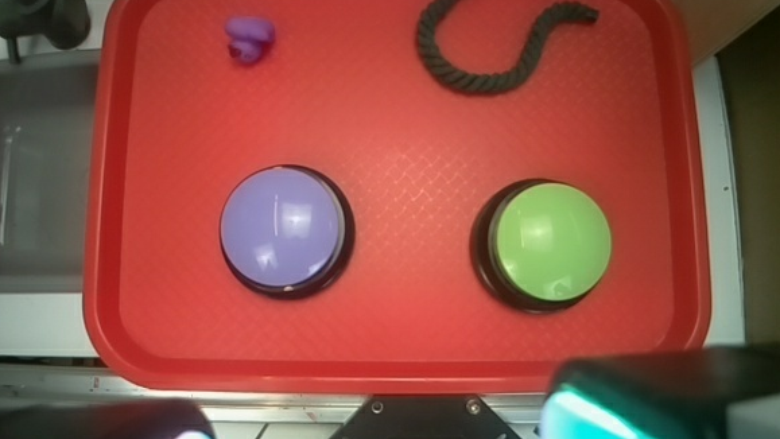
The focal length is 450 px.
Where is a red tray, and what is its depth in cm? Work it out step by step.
Position in the image: (394, 345)
Edge pixels: (92, 172), (699, 172)
Apparent size = 699 - 92 = 607 px
Real size: about 40.6 cm
Depth = focal length * real size / apparent size = 450 * 40.6 / 607 = 30.1 cm
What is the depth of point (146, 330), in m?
0.287
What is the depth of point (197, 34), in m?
0.305
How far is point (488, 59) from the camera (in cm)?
30.7
